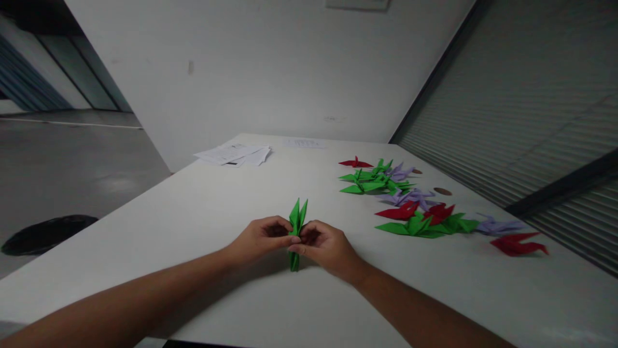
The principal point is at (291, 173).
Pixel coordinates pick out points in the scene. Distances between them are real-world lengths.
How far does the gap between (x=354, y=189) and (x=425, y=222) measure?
8.38 inches

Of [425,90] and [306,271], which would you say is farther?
[425,90]

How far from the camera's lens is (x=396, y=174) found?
63.3 centimetres

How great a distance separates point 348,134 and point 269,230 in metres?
1.09

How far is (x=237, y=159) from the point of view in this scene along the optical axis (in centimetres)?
71.1

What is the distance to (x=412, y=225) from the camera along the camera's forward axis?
389 millimetres

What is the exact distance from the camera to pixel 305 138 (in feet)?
3.47

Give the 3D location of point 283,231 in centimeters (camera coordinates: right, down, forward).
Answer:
(-1.6, 16.2, 32.4)

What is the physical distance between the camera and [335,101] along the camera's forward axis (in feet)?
3.29

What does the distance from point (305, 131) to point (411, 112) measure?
0.70m

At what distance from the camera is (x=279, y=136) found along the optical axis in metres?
1.06

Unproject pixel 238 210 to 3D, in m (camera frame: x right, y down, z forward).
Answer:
(-0.183, 0.167, 0.531)

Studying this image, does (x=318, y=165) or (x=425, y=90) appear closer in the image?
(x=318, y=165)

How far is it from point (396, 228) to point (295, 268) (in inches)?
11.54

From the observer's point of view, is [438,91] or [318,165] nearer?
[318,165]

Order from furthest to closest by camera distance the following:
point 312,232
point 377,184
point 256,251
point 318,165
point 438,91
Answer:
point 438,91 > point 318,165 > point 377,184 > point 312,232 > point 256,251

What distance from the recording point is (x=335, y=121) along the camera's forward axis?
3.555 feet

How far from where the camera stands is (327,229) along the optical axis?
266mm

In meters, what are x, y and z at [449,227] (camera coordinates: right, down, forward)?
(0.423, 0.189, 0.408)

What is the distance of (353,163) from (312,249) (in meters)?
0.57

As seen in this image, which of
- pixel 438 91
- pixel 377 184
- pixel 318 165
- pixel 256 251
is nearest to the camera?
pixel 256 251

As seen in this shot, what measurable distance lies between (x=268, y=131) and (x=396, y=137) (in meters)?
0.92

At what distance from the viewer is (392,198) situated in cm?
48.9
